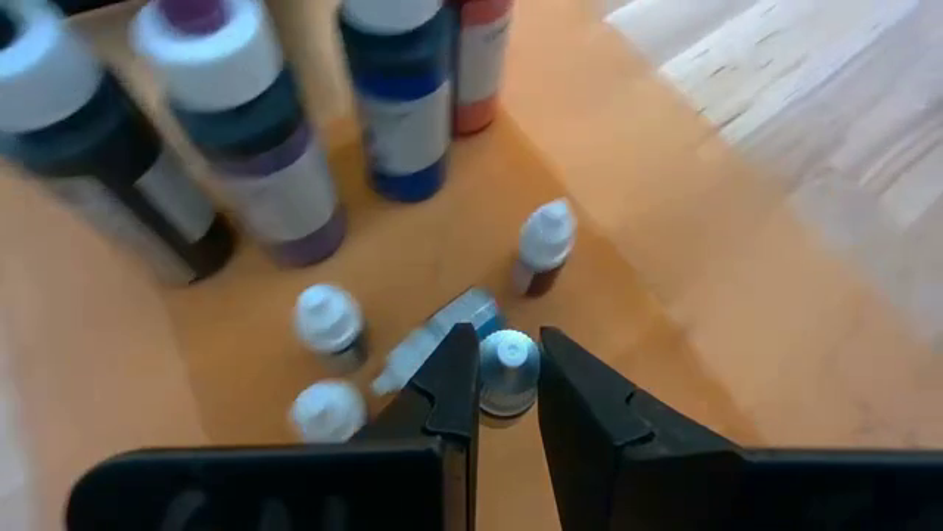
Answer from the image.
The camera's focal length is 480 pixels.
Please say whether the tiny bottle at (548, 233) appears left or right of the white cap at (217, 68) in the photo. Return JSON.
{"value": "right"}

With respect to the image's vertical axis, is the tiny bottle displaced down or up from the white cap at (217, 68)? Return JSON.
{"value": "down"}

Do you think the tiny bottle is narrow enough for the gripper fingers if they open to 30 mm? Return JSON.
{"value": true}

